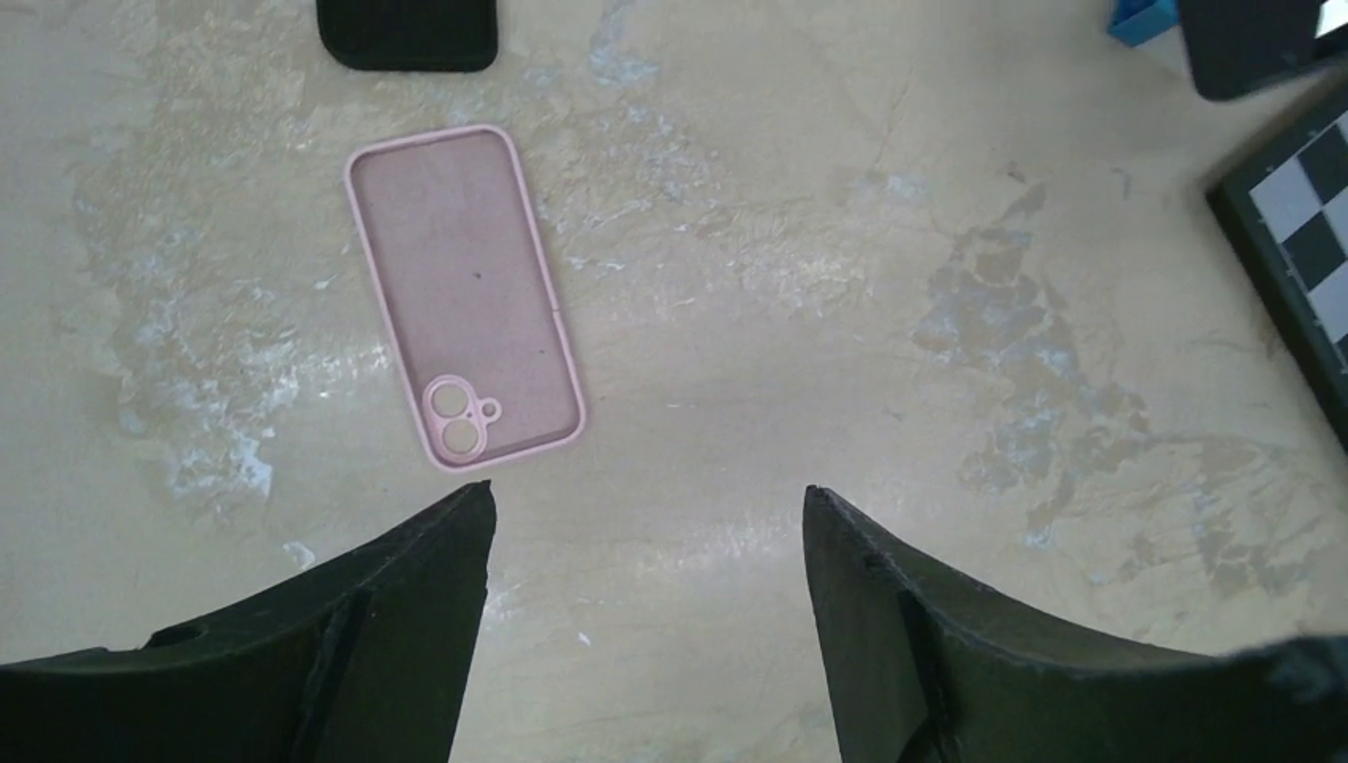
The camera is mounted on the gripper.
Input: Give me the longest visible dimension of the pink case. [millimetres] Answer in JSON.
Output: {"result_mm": 155}
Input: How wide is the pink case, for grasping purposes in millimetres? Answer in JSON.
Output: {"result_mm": 77}
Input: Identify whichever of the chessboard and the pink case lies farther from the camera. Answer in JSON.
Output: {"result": "chessboard"}
